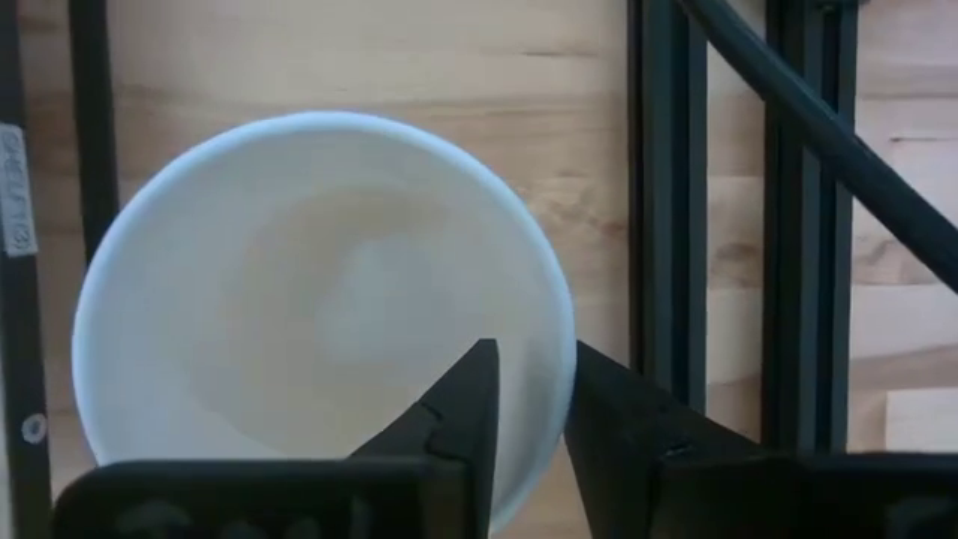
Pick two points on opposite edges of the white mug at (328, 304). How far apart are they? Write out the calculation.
Actual size ≈ 9.2 cm
Opposite edges: (90, 265), (574, 346)
Size in pixels = sqrt((574 - 90)^2 + (346 - 265)^2) = 491 px
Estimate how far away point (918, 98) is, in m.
0.18
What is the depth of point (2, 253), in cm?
12.0
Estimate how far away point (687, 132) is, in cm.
16.7
